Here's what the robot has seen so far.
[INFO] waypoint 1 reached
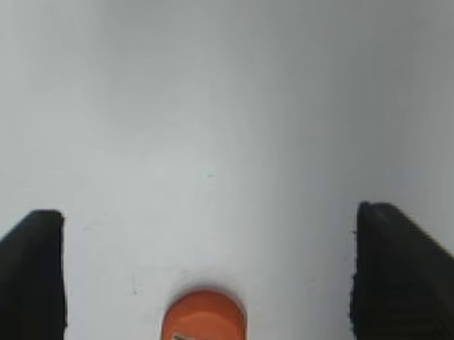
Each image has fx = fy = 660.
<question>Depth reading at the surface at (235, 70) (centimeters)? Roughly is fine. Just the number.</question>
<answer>21</answer>
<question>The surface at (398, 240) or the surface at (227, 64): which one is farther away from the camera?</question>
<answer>surface at (227, 64)</answer>
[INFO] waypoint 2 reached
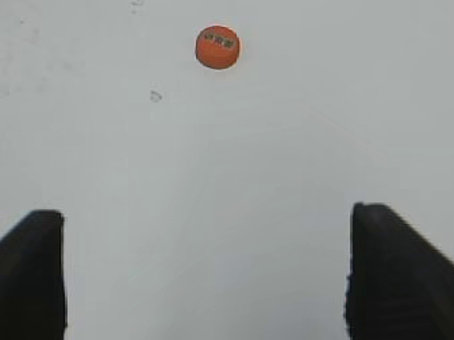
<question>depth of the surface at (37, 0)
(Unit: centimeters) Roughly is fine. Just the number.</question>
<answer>44</answer>
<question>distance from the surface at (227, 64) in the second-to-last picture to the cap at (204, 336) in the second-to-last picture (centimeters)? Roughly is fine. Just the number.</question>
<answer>9</answer>
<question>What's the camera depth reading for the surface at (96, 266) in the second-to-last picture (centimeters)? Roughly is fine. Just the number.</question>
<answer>23</answer>
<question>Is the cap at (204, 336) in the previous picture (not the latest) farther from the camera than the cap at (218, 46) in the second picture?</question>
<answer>no</answer>
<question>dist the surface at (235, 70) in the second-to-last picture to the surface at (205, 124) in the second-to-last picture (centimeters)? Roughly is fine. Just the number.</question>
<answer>2</answer>
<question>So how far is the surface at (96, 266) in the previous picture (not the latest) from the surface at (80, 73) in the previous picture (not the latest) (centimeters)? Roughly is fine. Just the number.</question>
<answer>7</answer>
